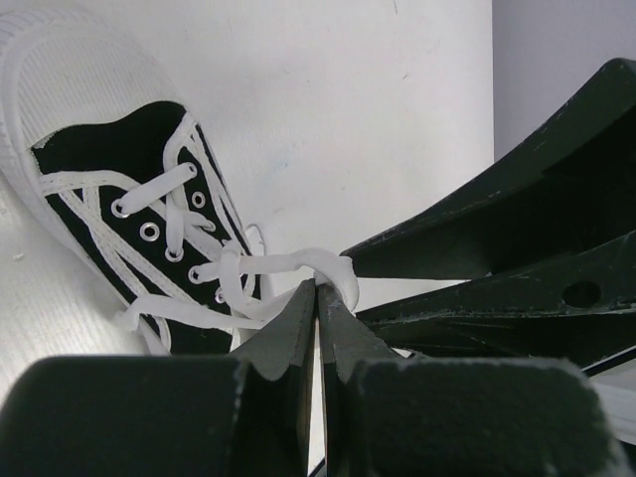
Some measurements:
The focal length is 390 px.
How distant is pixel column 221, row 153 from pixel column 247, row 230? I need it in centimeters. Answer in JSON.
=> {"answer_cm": 6}
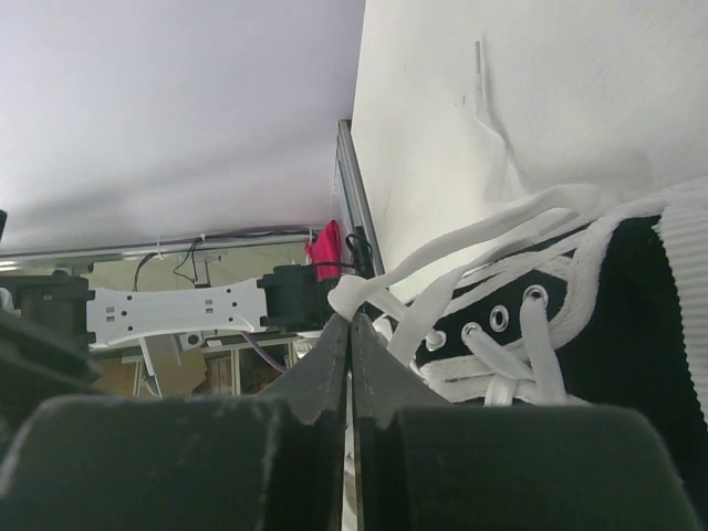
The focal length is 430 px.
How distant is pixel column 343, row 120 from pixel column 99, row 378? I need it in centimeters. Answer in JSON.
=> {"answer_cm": 62}
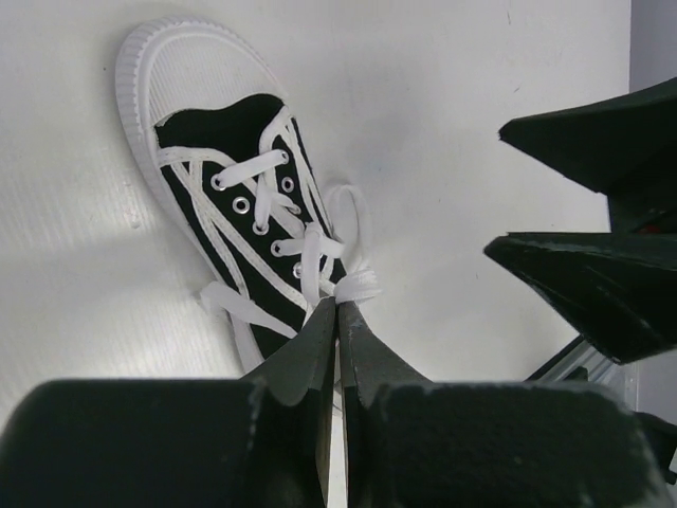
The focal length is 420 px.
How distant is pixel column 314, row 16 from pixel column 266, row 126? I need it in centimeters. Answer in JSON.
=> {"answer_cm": 11}
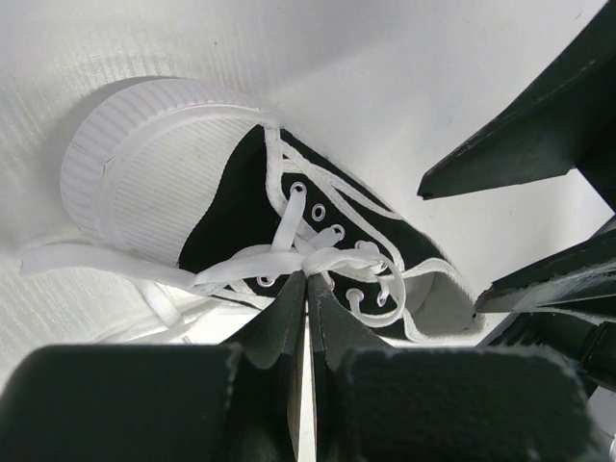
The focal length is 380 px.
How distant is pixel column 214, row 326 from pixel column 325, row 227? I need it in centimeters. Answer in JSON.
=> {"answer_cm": 9}
